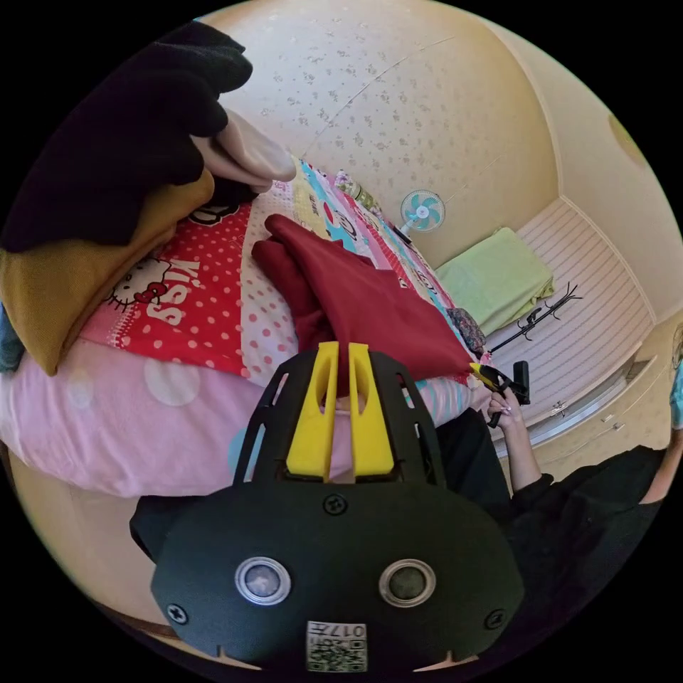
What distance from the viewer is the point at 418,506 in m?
0.045

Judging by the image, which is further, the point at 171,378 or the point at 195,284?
the point at 195,284

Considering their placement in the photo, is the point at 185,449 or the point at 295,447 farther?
the point at 185,449

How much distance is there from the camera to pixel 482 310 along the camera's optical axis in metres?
2.137

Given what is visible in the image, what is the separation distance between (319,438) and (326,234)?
1.926ft

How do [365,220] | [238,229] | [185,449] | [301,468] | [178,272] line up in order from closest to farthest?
[301,468]
[185,449]
[178,272]
[238,229]
[365,220]

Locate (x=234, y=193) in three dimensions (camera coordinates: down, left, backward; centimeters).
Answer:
(-30.1, 21.4, -28.4)

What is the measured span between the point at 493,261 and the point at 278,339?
117.72 inches

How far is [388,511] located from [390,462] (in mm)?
20

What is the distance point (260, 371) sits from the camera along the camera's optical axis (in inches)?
7.40

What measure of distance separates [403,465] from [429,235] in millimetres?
2613

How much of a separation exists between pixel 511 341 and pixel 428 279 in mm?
2043

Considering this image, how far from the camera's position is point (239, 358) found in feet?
0.589

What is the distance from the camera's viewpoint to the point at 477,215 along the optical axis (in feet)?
6.064

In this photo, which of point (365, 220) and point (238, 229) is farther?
point (365, 220)

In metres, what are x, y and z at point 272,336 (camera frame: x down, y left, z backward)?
(-0.014, 0.083, -0.220)

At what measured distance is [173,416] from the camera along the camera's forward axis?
0.399 ft

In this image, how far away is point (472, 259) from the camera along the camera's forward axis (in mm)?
2262

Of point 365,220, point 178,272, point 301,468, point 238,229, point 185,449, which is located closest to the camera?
point 301,468

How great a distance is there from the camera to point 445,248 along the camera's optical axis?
227.9 cm

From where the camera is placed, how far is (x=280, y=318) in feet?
0.806

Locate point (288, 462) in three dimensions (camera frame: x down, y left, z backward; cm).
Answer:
(4.0, 2.0, -6.2)
